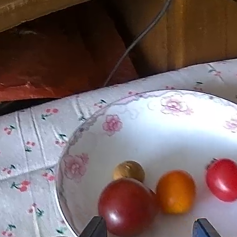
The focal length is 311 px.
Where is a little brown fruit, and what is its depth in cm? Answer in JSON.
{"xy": [129, 170], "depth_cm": 23.9}
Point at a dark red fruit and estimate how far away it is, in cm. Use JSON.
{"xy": [127, 206], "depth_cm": 20.3}
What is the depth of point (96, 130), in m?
0.277
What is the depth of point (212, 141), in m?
0.282
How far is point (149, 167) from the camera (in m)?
0.268
